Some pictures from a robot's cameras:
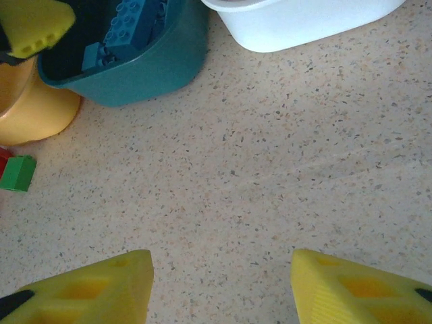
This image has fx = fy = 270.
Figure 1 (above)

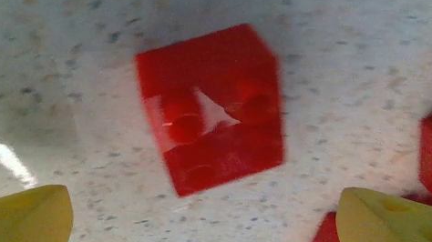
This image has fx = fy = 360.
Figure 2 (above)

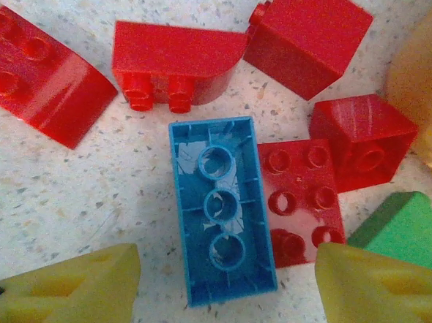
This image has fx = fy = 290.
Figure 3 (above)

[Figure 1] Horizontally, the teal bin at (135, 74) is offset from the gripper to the left.
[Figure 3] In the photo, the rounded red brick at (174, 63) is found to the left of the gripper.
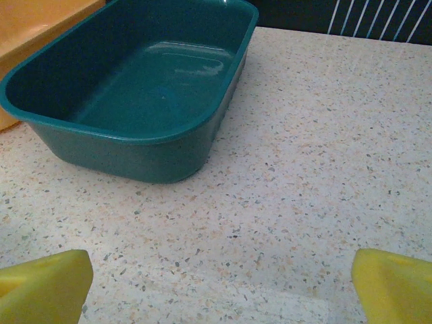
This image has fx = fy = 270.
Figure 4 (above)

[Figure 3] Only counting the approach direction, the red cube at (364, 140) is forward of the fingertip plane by 3 cm.
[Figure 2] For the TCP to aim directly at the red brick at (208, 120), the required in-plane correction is 0 cm right and 3 cm up.
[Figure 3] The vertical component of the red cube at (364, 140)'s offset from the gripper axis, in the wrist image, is 3 cm up.
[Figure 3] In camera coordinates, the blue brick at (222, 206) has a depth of 11 cm.
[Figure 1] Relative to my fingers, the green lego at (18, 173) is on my left.
